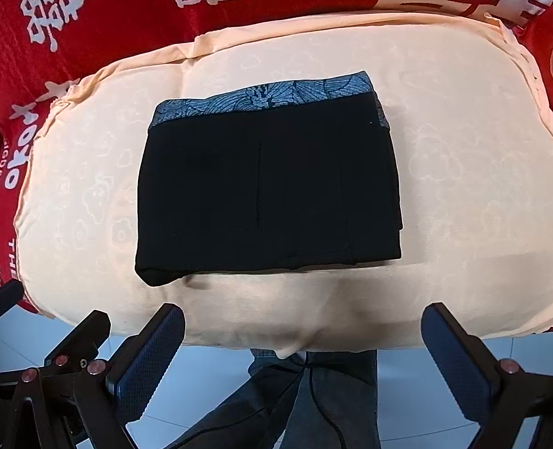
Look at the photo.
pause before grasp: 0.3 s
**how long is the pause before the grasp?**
0.3 s

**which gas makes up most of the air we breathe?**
nitrogen

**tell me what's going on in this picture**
a folded black garment with a patterned blue band lies on a cream cloth over a red one with white lettering, with someone's legs in dark trousers below and a gripper at the edge.

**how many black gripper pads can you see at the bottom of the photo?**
two

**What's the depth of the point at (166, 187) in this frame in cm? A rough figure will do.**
29

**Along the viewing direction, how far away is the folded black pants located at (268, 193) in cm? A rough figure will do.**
26

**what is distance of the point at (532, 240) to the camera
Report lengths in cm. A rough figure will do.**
26

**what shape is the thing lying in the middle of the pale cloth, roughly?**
roughly a rectangle

